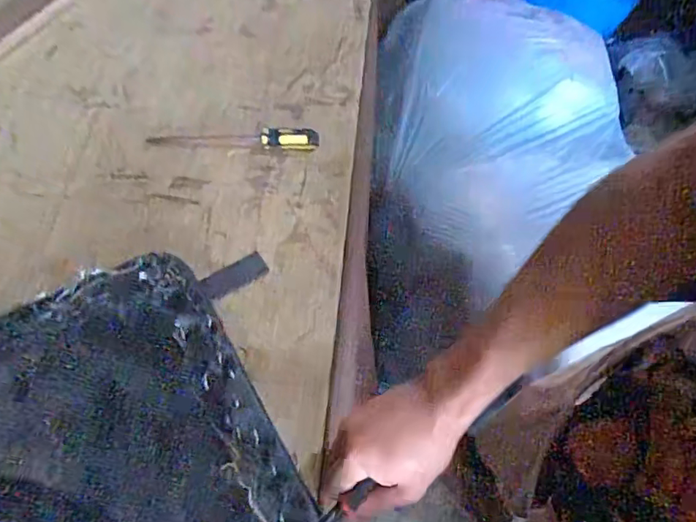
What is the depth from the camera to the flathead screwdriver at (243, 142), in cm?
56.1
